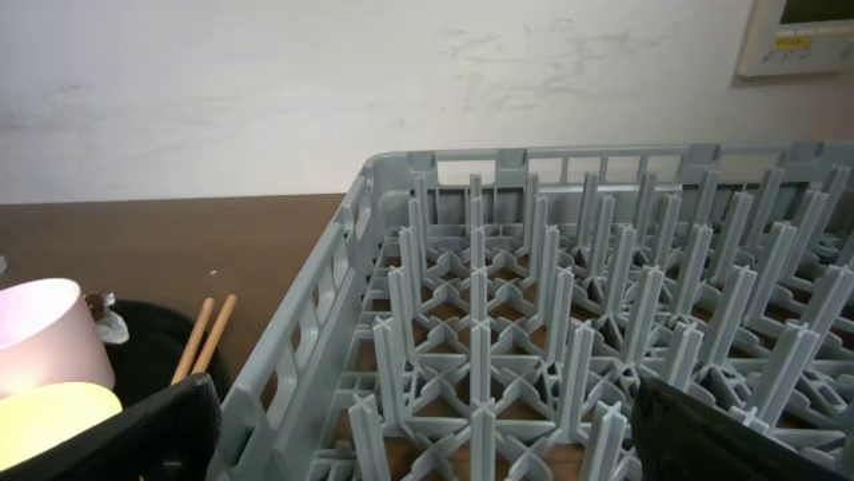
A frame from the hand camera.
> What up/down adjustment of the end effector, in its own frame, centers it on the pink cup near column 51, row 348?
down: 10.3 cm
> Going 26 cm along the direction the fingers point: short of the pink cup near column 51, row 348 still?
no
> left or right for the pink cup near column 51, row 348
left
